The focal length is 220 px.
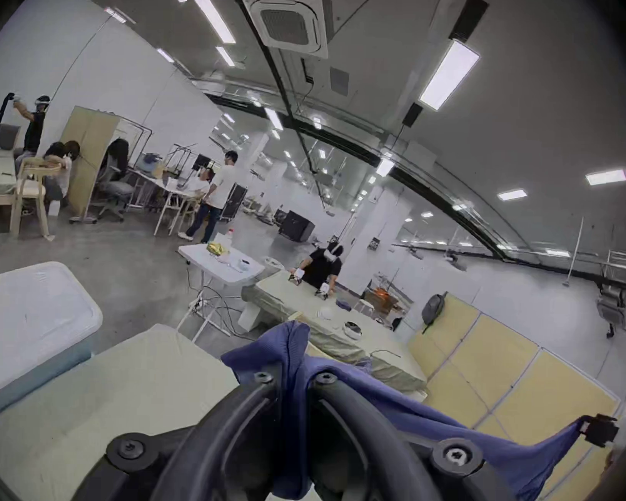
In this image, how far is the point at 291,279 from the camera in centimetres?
265.3

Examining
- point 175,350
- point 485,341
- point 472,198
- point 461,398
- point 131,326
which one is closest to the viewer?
point 175,350

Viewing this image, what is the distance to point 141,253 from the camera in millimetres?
2141

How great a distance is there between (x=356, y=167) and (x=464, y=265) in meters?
6.49

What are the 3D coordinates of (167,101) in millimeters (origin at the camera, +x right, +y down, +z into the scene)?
(-3144, -3467, 3455)

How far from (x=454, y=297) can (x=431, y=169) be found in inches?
198.81

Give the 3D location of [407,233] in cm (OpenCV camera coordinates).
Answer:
(388.8, -73.0, 849.7)

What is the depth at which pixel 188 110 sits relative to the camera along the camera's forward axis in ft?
13.79

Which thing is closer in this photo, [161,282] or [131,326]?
[131,326]

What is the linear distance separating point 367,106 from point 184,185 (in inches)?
216.88

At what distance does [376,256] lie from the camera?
6.49 metres

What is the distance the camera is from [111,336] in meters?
0.98

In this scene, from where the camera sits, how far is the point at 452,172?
20.529 feet

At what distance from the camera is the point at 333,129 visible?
6.08 meters

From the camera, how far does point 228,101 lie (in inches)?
230.02

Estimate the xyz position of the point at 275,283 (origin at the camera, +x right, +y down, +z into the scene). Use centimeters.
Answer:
(-39.0, 34.7, 224.4)

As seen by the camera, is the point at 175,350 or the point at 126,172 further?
the point at 126,172

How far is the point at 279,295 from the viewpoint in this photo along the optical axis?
6.473 ft

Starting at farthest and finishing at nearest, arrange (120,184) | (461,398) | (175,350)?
1. (120,184)
2. (461,398)
3. (175,350)

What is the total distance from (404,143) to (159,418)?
8.07 m

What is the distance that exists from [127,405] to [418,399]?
7.638ft

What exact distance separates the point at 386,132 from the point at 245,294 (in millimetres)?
5798

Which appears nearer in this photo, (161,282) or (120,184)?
(161,282)
